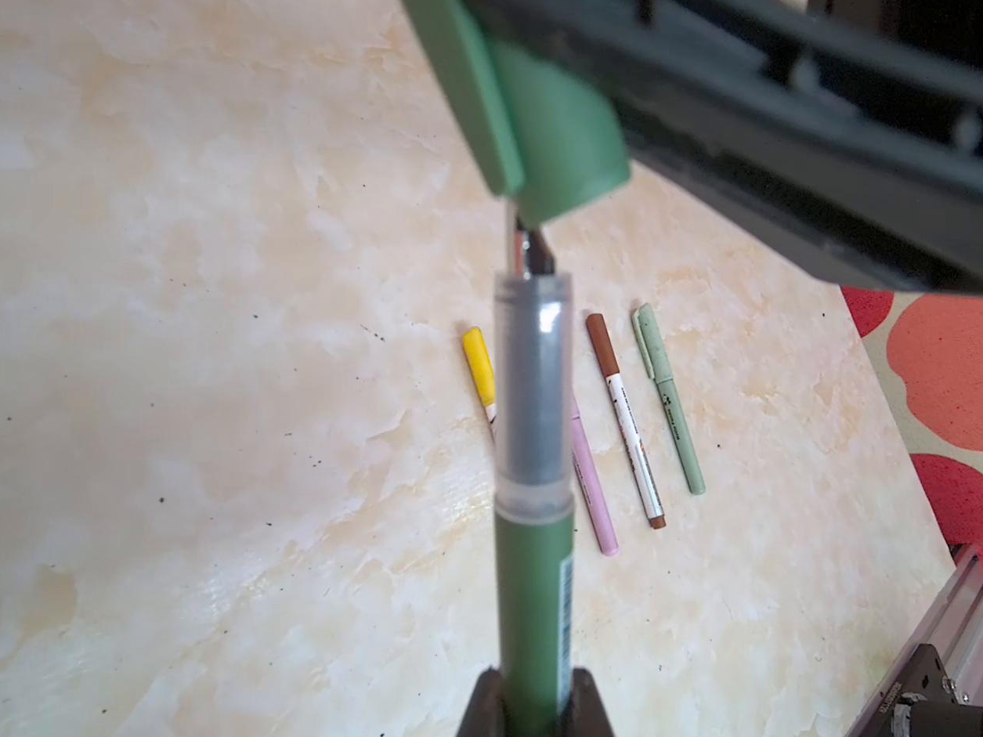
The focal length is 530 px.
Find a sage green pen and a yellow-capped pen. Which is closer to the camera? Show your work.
Sage green pen: at (645, 326), depth ≈ 39.5 cm
Yellow-capped pen: at (473, 342), depth ≈ 30.0 cm
Compare the depths: 30.0 < 39.5
Closer: yellow-capped pen
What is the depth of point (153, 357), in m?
0.220
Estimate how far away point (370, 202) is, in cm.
30.2
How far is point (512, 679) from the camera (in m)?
0.079
